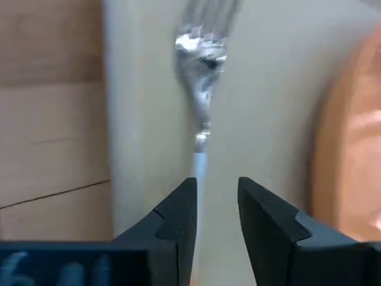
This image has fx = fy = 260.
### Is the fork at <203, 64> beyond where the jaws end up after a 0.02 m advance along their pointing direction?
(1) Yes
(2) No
(1) Yes

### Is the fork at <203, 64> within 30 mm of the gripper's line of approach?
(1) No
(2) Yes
(1) No

